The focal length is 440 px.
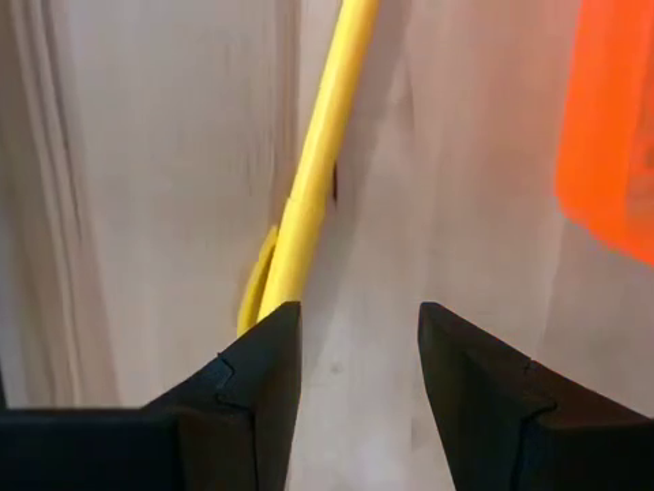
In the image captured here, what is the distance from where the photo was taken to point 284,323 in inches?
3.60

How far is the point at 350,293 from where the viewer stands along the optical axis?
0.148 meters

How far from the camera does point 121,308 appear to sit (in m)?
0.146

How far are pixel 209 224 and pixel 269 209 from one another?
2.0cm

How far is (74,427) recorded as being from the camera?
0.034 meters

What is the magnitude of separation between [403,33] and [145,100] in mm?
79

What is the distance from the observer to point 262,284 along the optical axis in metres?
0.140

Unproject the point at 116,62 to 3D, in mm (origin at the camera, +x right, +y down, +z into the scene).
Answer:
(-61, -53, 127)

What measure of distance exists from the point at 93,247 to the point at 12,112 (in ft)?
0.148

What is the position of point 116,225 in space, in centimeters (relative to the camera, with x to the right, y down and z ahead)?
(-6.7, -0.6, 13.9)

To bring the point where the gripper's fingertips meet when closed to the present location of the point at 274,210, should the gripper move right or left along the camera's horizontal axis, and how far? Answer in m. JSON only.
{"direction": "left", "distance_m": 0.027}

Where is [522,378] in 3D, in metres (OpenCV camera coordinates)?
(0.030, 0.021, 0.068)

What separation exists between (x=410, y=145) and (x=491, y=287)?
56 mm

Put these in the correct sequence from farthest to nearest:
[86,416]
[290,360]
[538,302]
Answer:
[538,302] → [290,360] → [86,416]

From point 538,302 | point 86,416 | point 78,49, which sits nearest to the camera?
point 86,416

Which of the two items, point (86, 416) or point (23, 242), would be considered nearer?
point (86, 416)

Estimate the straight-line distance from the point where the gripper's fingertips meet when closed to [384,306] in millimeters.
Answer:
42

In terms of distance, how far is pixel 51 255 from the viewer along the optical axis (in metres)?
0.140

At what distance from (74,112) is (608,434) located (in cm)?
14.7

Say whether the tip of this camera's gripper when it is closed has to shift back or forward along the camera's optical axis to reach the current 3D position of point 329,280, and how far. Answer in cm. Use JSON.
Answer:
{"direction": "forward", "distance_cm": 3.7}

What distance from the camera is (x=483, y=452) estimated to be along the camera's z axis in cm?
7.2

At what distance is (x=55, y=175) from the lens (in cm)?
13.4

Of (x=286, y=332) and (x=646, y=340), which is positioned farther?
(x=646, y=340)

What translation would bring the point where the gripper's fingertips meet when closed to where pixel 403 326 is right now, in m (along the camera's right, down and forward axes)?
(0.016, 0.008, 0.043)

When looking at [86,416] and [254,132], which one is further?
[254,132]

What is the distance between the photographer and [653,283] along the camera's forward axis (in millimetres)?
152
